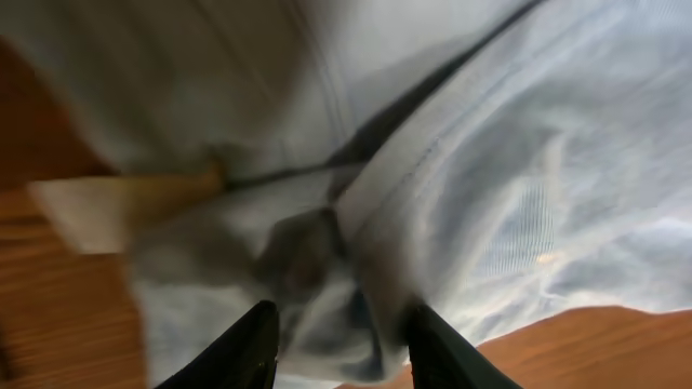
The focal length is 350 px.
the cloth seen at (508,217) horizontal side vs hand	Right
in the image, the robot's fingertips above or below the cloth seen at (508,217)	Below
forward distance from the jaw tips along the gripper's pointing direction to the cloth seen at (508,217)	3.4 centimetres
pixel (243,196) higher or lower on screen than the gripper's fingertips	Higher
